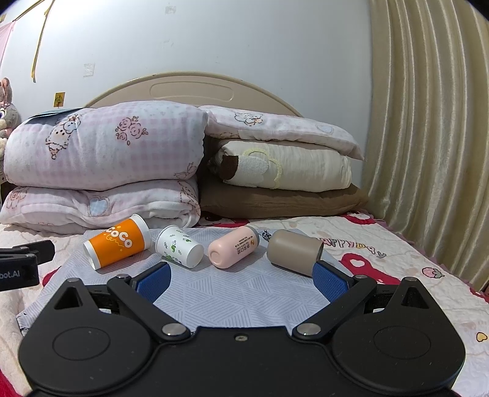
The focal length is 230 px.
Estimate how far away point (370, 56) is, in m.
1.09
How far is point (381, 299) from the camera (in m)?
0.08
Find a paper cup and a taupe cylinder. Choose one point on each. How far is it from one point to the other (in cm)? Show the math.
Paper cup: at (130, 237), depth ≈ 41.1 cm
Taupe cylinder: at (292, 251), depth ≈ 42.7 cm
Offset across the image ≈ 32.1 cm
Depth offset = 42.7 − 41.1 = 1.6 cm
Total distance = √(offset across the image² + depth offset²) = √(32.1² + 1.6²) = 32.1 cm
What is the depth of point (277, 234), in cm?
46.0
